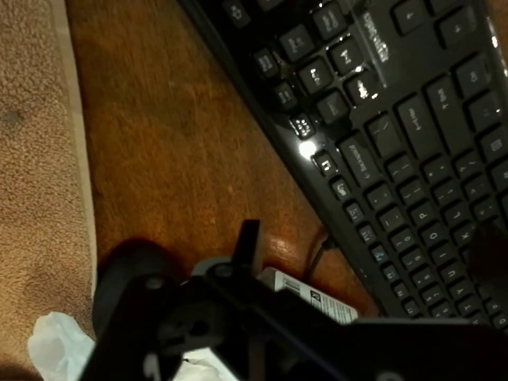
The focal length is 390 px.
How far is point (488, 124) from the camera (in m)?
0.230
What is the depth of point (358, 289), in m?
0.295
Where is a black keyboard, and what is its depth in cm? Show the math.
Pixel: (371, 78)
Endpoints: (303, 190), (503, 61)
Apparent size = √((503 − 303)² + (190 − 61)²) = 238 px
Physical size ≈ 13.5 cm
Depth = focal length × physical size / apparent size = 390 × 13.5 / 238 = 22.1 cm
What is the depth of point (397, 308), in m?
0.279
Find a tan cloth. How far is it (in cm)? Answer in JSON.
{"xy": [20, 202], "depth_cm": 22.4}
